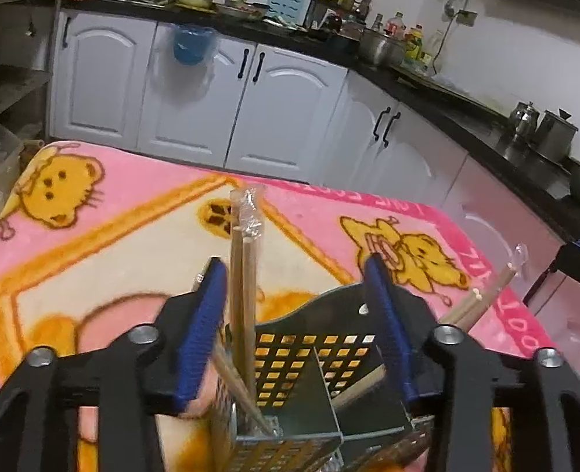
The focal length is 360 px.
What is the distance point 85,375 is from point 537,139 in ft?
4.12

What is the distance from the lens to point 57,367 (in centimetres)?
7.0

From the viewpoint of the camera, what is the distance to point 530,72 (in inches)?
42.58

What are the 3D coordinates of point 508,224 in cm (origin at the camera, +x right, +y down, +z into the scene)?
(45.8, -0.9, 65.4)

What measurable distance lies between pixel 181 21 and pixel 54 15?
0.53 m

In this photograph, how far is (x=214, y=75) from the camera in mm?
1307

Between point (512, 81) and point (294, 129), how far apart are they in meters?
0.99

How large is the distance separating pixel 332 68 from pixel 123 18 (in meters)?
0.90

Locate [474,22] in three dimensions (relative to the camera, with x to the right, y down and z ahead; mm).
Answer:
(920, -1012, 1358)

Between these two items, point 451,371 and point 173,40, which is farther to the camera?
point 173,40

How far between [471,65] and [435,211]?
1.12m

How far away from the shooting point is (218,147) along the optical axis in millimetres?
1526

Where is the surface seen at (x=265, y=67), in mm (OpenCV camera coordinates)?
(-102, -675, 1326)

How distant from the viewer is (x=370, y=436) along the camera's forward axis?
0.19 m

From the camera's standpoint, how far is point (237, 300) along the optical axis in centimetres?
19.0

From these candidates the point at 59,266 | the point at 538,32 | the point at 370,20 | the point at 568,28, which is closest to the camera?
the point at 59,266

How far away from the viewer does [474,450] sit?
5.1 centimetres

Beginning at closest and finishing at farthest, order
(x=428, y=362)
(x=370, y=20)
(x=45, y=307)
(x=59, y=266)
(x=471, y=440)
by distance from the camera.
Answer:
(x=471, y=440), (x=428, y=362), (x=45, y=307), (x=59, y=266), (x=370, y=20)

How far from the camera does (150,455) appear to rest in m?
0.06

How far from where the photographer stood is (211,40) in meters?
1.17

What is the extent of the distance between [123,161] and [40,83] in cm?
98.1

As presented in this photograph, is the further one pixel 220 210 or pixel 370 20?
pixel 370 20
